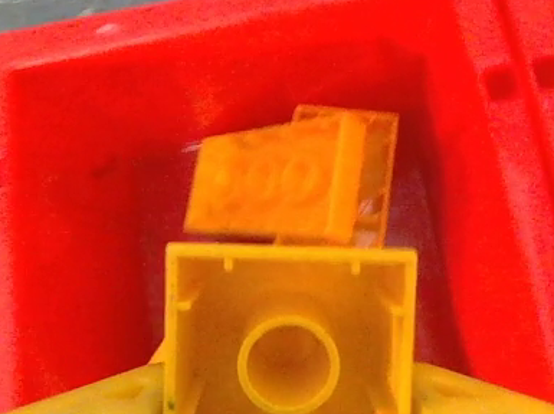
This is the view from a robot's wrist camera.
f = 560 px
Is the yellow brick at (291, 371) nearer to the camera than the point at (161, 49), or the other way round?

The yellow brick at (291, 371)

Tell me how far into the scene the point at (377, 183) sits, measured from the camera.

6.4 inches

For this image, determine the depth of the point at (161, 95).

5.9 inches

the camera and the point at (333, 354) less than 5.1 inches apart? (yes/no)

Yes

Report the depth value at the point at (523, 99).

4.4 inches

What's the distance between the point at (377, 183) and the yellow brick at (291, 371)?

3.5 inches

